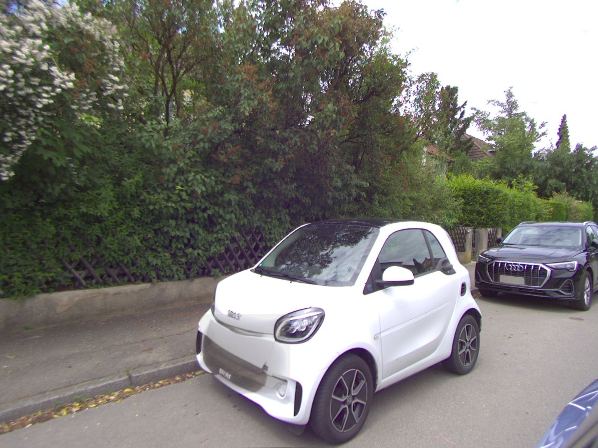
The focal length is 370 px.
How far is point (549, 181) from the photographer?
2658 centimetres

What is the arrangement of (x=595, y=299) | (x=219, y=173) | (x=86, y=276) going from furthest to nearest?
(x=595, y=299)
(x=219, y=173)
(x=86, y=276)

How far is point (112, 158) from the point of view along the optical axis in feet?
16.6

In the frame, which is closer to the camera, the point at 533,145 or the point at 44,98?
the point at 44,98

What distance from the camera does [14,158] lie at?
344cm

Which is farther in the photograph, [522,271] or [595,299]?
[595,299]

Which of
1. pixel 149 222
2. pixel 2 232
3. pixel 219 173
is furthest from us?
pixel 219 173

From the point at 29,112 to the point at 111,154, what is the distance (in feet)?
5.04

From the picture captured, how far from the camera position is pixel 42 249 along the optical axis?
443 centimetres

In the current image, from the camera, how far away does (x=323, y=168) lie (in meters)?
7.17

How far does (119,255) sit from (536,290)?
698 cm

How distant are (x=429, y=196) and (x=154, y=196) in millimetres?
8363

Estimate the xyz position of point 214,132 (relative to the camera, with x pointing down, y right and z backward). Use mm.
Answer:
(-1271, -1218, -5268)

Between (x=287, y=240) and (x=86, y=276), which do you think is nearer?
(x=287, y=240)

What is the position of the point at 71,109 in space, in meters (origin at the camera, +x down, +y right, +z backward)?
(-1.19, -2.48, -3.91)

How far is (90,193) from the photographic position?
465 cm

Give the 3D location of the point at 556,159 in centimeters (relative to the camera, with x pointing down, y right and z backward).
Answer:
(-427, 1751, -2605)

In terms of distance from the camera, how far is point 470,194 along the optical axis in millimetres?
14634

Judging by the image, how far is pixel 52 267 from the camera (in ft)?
14.6

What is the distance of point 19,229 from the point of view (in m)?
4.26

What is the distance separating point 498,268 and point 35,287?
25.0 ft

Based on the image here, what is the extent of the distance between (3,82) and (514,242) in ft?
28.9

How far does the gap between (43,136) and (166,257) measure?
2.27 meters
